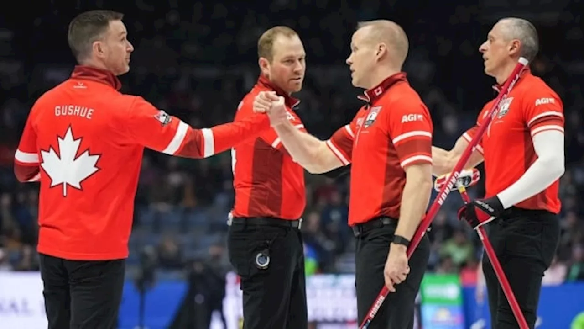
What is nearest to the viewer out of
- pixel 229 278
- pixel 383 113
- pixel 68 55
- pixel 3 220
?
pixel 383 113

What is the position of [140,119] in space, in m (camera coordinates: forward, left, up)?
(9.18, 0.74, 0.22)

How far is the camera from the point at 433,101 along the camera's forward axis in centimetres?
3425

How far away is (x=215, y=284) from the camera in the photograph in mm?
21125

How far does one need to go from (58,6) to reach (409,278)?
12.1 meters

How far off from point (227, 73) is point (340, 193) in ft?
21.8

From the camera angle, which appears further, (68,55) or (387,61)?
(68,55)

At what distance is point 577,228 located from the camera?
26172 millimetres

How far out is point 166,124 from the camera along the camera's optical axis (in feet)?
30.6

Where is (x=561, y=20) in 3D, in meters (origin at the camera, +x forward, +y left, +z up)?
(35.84, -5.14, 2.74)

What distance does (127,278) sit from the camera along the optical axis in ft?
73.0

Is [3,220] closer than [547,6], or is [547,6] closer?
[3,220]

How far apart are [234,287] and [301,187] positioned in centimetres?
1022

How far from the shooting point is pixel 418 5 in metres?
36.0

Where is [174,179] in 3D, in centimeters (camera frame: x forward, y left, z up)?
(3031, 189, -24)

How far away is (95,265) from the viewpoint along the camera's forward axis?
30.3ft

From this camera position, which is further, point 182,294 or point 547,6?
point 547,6

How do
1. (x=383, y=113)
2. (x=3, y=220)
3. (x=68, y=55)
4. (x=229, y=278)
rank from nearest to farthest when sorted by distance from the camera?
(x=383, y=113), (x=229, y=278), (x=3, y=220), (x=68, y=55)

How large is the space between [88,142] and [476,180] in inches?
101

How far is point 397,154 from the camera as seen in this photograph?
9156 mm

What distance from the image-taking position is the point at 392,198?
9148 mm

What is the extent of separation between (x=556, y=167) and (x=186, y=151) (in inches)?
75.4

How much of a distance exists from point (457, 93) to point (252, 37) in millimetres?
4208
